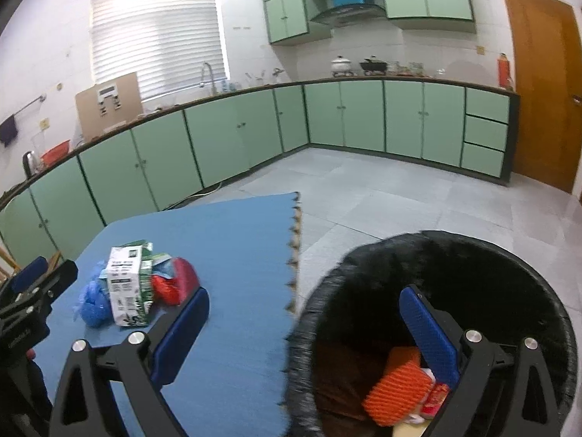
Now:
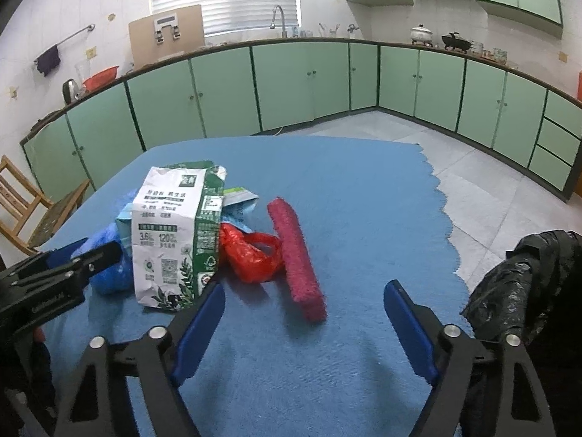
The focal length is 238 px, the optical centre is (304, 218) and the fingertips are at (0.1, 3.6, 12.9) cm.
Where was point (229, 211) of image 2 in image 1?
[157, 268]
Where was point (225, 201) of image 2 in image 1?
[154, 263]
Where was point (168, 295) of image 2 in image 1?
[131, 316]
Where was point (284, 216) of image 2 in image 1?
[181, 267]
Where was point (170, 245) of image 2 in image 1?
[128, 289]
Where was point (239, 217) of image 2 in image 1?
[162, 270]
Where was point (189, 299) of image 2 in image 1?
[142, 317]
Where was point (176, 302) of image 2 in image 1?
[136, 320]
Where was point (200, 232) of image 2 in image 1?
[142, 280]
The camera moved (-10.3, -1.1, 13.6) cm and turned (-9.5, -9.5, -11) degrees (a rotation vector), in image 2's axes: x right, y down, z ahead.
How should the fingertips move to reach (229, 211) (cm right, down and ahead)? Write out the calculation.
Match in image 1: (157, 268)
Lens distortion: too large to triangulate
Estimated depth ≈ 18.2 cm
Right of the camera ≈ -6.0 cm
Down from the camera ≈ -0.6 cm
From the fingertips = (right, down, depth) − fingertips = (-6.0, -0.6, 18.2) − (0.1, 3.6, 12.9) = (-6.1, -4.2, 5.3) cm
Between the fingers? no
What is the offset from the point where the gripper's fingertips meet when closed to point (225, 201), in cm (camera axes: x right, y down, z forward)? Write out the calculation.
Match in image 1: (154, 263)
Lens distortion: too large to triangulate
Estimated depth ≈ 18.0 cm
Right of the camera ≈ -6.2 cm
Down from the camera ≈ -1.3 cm
From the fingertips = (right, down, depth) − fingertips = (-6.2, -1.3, 18.0) − (0.1, 3.6, 12.9) = (-6.3, -4.9, 5.1) cm
Between the fingers? no
